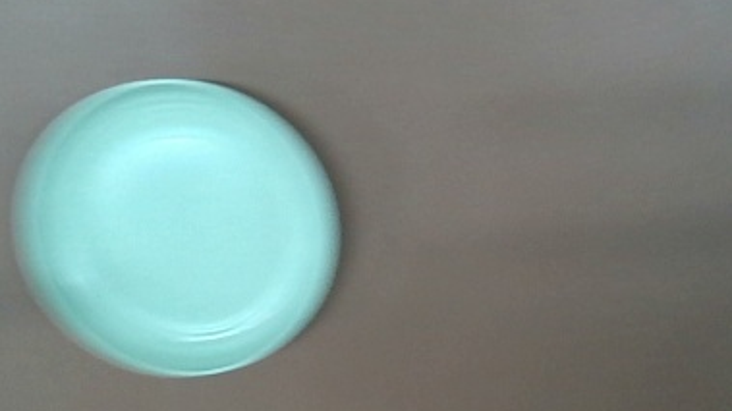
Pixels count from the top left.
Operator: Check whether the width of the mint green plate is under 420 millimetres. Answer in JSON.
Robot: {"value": true}
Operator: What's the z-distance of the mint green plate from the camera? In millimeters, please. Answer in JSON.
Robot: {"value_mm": 511}
